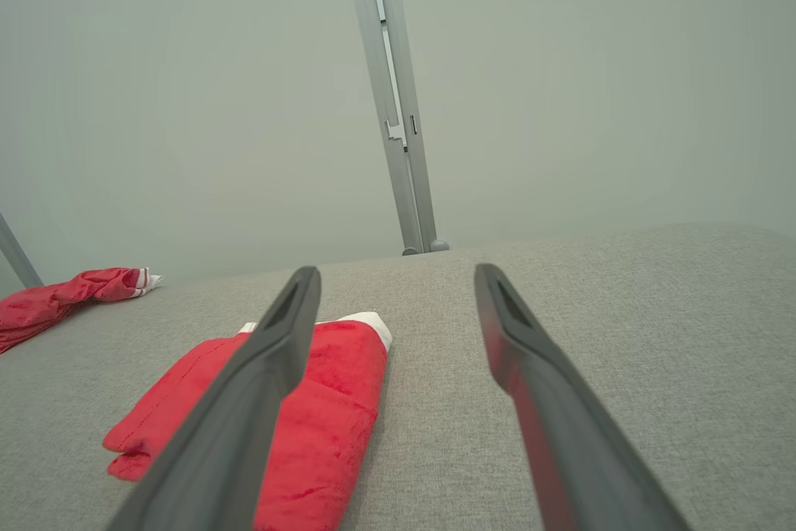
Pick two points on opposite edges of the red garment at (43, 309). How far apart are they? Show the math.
Actual span ≈ 5.9 cm
Endpoints: (34, 287), (50, 326)
Span in the image = √((50 − 34)² + (326 − 287)²) = 42 px
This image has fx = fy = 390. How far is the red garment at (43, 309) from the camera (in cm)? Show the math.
Distance from the camera = focal length × actual span ÷ span in the image = 390 × 5.9 ÷ 42 = 54.8 cm
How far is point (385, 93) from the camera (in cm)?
70.9
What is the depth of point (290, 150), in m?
0.773
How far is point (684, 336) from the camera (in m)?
0.284
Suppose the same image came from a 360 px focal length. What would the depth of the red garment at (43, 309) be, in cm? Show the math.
Distance from the camera = focal length × actual span ÷ span in the image = 360 × 5.9 ÷ 42 = 50.6 cm
